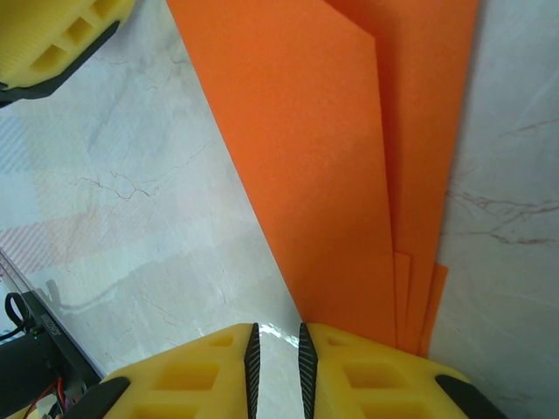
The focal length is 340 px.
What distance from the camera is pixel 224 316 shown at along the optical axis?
0.401ft

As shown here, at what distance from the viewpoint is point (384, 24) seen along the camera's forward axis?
0.061 meters

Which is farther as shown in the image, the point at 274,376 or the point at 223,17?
the point at 274,376

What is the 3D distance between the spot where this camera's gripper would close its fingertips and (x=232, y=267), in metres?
0.029

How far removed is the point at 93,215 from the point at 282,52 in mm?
158

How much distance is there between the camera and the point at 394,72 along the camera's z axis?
6.2 centimetres

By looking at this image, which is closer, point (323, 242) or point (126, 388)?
point (126, 388)

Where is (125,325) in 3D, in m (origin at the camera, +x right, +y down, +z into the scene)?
(-0.086, 0.066, 0.197)

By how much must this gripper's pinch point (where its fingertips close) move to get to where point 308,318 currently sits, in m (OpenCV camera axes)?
(0.008, -0.006, 0.000)

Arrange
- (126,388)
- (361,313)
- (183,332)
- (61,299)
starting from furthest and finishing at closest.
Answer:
(61,299), (183,332), (361,313), (126,388)

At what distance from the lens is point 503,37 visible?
2.00 inches

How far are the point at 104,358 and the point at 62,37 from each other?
226mm

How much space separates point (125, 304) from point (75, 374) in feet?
0.509

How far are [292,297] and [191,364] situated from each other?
3.4 centimetres

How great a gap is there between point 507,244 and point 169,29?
0.106 m

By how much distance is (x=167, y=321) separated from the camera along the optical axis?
0.514 ft

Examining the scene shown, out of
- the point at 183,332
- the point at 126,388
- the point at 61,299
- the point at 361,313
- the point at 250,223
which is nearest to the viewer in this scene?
the point at 126,388

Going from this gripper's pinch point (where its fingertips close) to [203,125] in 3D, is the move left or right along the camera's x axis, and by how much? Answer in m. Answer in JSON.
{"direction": "left", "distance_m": 0.023}

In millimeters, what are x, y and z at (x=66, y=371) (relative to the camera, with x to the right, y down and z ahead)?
(-189, 145, 307)

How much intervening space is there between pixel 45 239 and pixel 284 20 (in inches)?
11.46

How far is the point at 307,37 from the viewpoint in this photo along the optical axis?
0.072 metres

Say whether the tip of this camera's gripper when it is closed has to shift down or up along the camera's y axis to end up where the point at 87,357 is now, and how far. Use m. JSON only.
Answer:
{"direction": "down", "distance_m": 0.087}

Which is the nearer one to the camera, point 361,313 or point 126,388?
point 126,388

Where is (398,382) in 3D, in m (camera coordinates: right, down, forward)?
(0.023, 0.032, 0.064)

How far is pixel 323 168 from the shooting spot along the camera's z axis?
0.077m

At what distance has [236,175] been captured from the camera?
0.100m

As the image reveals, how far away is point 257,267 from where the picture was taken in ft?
0.338
